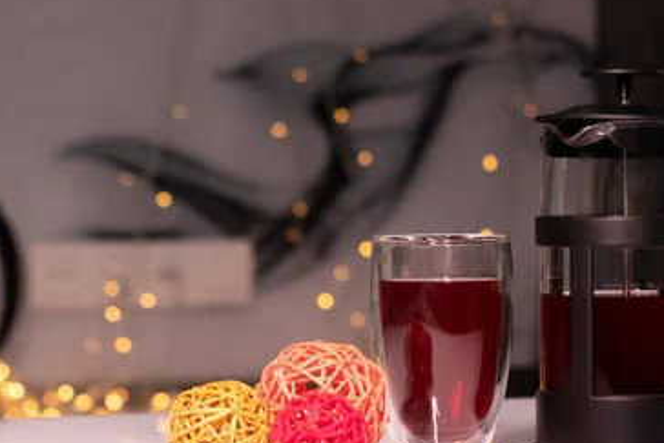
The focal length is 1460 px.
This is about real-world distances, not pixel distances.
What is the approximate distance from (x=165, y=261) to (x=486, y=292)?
84cm

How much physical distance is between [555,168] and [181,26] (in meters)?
0.84

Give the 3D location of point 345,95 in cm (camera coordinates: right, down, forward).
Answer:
(2, -16, 184)

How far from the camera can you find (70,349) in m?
1.76

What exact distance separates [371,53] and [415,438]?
906mm

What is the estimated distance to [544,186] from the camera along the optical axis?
1067mm

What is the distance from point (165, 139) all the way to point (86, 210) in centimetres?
13

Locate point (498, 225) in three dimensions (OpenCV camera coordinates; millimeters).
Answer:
(216, 5, 1886)

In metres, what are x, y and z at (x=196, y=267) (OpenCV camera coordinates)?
(-0.17, 0.06, 1.79)

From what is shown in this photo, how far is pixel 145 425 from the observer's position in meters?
1.22

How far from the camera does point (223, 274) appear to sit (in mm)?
1796

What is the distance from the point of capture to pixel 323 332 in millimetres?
1826

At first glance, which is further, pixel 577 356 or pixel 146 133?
pixel 146 133

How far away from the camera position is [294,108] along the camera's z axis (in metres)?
1.82

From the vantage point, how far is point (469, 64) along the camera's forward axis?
1889 millimetres

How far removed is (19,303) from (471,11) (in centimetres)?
68

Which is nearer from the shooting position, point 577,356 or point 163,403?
point 577,356

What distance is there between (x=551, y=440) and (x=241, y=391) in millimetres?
238

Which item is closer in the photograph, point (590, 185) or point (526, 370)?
point (590, 185)

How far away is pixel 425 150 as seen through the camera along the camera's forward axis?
1869 millimetres

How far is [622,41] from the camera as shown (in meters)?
1.93
